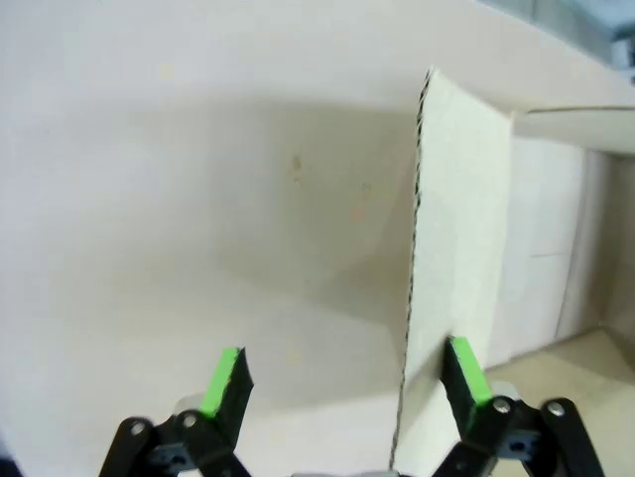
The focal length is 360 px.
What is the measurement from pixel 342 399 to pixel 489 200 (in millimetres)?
239

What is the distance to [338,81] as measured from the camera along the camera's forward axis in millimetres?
245

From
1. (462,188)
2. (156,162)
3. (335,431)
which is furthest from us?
(335,431)

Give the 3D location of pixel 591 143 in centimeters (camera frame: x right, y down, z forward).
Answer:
(27.8, -11.7, 28.7)

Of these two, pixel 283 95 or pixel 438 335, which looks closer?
pixel 438 335

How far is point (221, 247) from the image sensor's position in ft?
0.826

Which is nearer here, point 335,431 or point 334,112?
point 334,112

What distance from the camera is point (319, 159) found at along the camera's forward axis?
25.6 centimetres

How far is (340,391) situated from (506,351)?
19.7 centimetres

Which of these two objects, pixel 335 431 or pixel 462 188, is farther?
pixel 335 431

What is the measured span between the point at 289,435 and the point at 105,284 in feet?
0.699

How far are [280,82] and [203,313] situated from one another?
17.9 cm

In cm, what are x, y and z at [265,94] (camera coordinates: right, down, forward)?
(-4.2, -11.3, 23.3)

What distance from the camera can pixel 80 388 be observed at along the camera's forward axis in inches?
9.59

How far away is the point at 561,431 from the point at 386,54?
26.9cm

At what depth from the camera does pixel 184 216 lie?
0.783ft

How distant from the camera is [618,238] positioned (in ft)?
1.262

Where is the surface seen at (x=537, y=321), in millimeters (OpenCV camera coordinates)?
(249, 76, 365)

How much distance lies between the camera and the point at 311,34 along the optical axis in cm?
22.9

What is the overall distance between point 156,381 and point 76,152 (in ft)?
0.619

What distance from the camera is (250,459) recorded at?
1.010 ft

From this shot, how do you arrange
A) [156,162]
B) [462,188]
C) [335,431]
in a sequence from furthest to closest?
[335,431] → [156,162] → [462,188]

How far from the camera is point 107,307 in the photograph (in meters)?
0.237
